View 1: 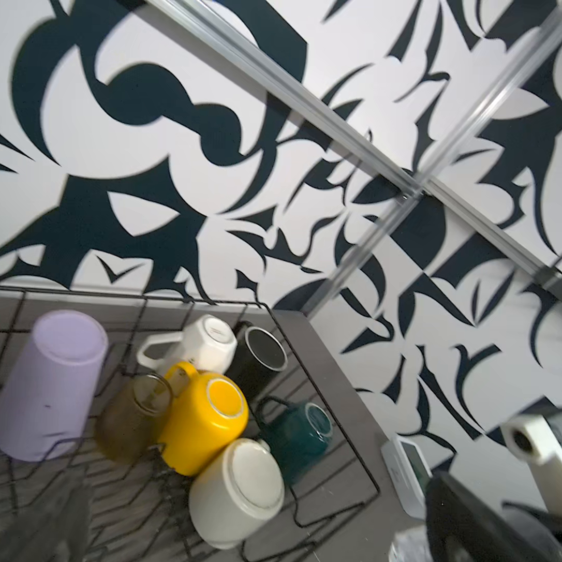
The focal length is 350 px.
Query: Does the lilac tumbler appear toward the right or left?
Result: left
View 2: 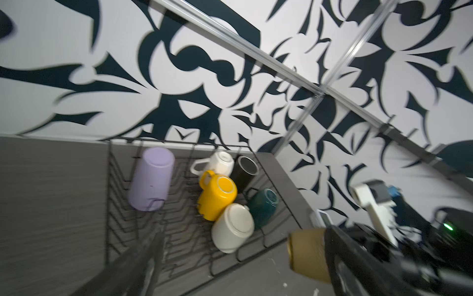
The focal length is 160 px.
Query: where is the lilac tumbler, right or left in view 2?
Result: left
